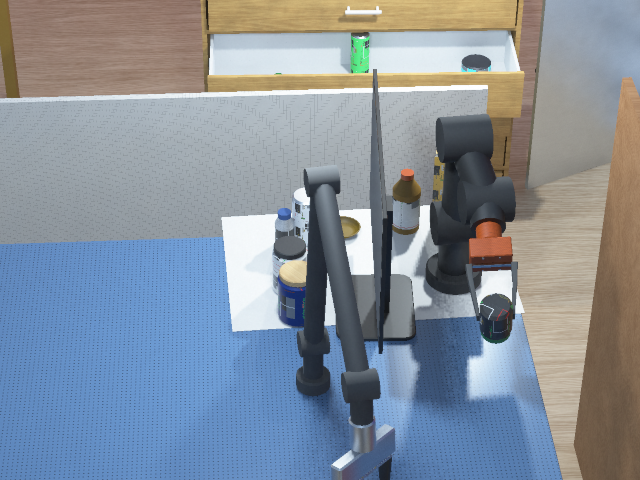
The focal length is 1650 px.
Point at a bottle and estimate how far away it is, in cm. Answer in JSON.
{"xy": [406, 204], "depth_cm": 373.1}
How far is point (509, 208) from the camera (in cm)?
338.8
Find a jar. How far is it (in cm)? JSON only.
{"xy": [496, 318], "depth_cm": 320.2}
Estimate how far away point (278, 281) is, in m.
3.477
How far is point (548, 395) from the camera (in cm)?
440.8
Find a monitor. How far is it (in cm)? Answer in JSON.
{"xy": [395, 283], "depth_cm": 362.3}
